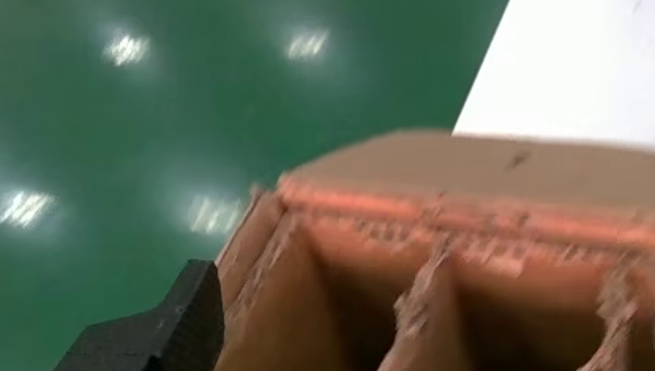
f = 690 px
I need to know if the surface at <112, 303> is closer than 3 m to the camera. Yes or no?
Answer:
Yes
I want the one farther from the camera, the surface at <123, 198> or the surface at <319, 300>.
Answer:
The surface at <123, 198>
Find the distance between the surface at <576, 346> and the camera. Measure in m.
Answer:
~0.30 m
